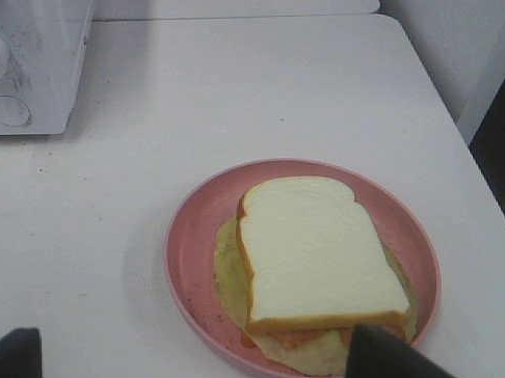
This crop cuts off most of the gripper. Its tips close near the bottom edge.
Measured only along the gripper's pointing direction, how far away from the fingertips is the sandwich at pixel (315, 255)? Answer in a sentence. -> The axial distance from the jaws to the sandwich at pixel (315, 255) is 24.1cm.
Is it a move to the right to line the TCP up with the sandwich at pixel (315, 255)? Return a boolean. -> True
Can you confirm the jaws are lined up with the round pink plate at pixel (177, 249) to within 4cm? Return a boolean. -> False
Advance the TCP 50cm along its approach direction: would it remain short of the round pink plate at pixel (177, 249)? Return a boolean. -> False
